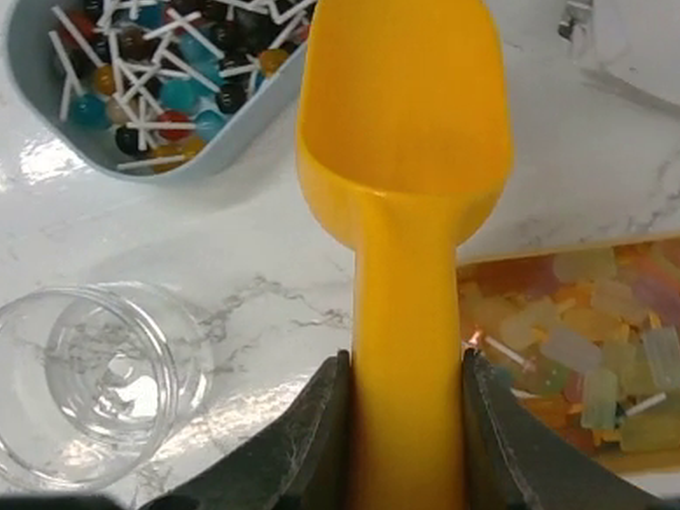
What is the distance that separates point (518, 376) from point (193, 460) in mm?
161

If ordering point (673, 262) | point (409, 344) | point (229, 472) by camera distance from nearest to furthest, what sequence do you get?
point (229, 472) < point (409, 344) < point (673, 262)

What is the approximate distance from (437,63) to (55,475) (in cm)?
27.4

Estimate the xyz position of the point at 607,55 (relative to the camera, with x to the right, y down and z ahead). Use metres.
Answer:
(0.117, -0.088, 0.291)

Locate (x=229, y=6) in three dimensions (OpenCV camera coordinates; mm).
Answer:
(-48, -109, 311)

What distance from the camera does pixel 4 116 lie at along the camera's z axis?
1.124 feet

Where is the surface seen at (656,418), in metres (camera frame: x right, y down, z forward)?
(0.144, 0.074, 0.294)

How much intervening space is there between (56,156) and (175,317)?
9.4cm

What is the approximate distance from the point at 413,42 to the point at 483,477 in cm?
13.9

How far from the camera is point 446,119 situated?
181mm

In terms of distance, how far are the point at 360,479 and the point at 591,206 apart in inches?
9.36

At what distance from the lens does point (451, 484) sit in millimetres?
119

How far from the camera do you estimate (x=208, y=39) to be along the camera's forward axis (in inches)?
12.37

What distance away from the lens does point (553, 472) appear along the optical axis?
81 mm

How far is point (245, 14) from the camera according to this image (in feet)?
1.013

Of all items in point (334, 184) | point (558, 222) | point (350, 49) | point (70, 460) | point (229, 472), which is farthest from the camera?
point (70, 460)

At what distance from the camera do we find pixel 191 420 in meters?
0.335

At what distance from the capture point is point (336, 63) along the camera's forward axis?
0.189m

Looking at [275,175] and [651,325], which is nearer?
[651,325]

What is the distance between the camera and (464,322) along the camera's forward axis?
0.310 m

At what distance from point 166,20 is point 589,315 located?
0.231 meters

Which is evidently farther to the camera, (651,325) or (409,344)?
(651,325)
